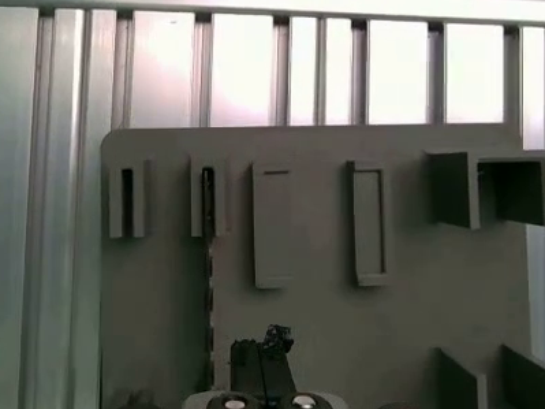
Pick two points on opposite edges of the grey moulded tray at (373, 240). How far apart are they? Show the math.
Physical size ≈ 20.7 cm
Edge pixels: (103, 288), (527, 288)
Apparent size = 527 - 103 = 424 px
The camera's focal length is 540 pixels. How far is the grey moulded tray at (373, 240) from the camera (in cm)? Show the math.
Depth = focal length × physical size / apparent size = 540 × 20.7 / 424 = 26.4 cm
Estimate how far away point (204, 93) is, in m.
0.273
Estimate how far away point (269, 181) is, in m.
0.253
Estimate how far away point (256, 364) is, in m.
0.146
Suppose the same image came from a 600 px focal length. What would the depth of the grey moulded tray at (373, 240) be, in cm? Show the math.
Depth = focal length × physical size / apparent size = 600 × 20.7 / 424 = 29.3 cm
